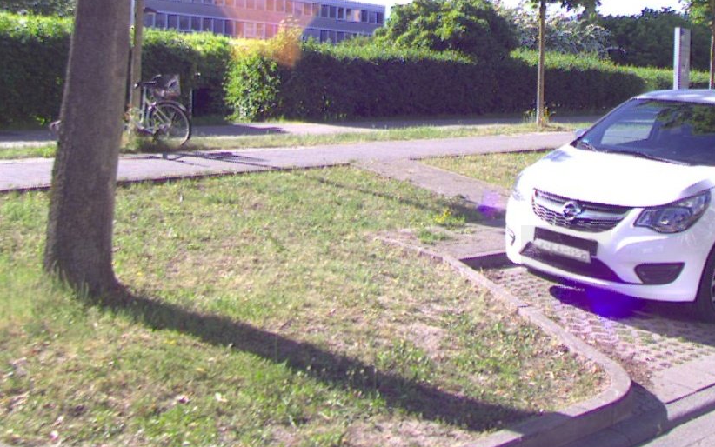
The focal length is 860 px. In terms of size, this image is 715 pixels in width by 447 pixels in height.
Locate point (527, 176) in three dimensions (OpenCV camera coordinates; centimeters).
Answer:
(126, -34, 637)

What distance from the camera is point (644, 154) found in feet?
19.9

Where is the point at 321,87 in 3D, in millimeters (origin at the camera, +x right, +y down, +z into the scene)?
(-791, -2866, 18740)

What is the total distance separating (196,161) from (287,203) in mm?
2174

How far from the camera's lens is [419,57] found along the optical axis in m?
21.0

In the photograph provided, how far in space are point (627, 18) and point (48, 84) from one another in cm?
6601

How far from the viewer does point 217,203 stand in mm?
8192

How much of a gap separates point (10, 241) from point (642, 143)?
467 cm

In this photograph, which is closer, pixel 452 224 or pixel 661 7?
pixel 452 224

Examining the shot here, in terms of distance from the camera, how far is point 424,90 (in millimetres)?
21249

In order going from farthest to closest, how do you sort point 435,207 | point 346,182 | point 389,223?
point 346,182 → point 435,207 → point 389,223

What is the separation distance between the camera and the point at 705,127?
724cm

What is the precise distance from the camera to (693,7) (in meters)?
25.6

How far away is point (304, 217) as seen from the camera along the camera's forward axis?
7901mm

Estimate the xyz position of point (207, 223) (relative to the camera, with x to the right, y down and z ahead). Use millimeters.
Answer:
(-1268, -9, 7400)

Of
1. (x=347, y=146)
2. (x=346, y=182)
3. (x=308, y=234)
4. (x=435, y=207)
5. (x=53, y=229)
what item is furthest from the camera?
(x=347, y=146)

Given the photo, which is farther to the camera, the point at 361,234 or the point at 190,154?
the point at 190,154

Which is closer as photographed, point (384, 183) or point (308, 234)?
point (308, 234)

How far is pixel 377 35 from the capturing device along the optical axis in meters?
24.9

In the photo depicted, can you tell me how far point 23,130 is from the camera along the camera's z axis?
13.1 metres

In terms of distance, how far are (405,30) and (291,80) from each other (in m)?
7.23

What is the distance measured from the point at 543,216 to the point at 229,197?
138 inches

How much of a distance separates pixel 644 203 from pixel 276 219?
3343 mm
